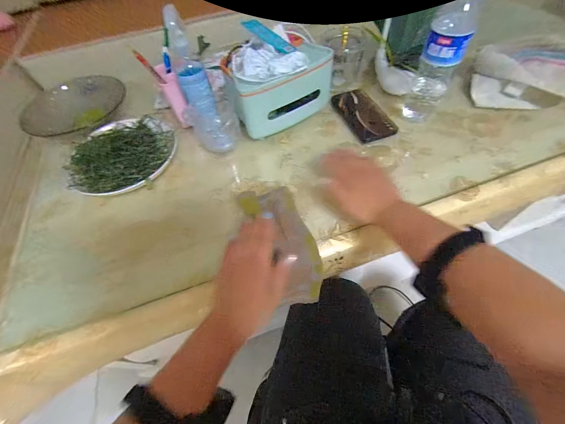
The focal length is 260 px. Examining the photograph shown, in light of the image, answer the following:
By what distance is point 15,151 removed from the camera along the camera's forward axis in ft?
2.754

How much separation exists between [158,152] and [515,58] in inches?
28.33

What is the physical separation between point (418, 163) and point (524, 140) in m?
0.200

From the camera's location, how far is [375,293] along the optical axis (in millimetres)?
665

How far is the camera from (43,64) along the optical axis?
1024 millimetres

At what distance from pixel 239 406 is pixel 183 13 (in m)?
2.185

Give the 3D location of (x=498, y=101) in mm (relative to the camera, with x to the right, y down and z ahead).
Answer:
(439, -225, 524)

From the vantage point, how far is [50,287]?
39.4 cm

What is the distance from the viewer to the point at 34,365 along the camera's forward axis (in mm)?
360

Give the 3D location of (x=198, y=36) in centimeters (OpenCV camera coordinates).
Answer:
(-22.5, -47.2, 69.5)

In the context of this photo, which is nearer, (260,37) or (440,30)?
(440,30)

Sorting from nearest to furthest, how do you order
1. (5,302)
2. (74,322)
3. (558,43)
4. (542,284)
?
(542,284)
(74,322)
(5,302)
(558,43)

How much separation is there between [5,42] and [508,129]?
2070 millimetres

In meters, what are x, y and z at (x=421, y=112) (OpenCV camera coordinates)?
(0.279, -0.200, 0.519)

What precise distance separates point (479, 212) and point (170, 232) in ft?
1.740

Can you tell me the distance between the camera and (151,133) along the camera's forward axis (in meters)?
0.536

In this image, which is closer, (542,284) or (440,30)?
(542,284)

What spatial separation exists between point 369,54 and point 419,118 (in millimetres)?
200

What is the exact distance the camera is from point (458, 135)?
1.641 feet

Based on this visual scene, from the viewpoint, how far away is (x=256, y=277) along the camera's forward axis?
313 mm

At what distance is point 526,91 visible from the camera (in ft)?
1.656

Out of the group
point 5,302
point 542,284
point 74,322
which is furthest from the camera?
point 5,302

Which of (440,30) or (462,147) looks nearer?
(440,30)
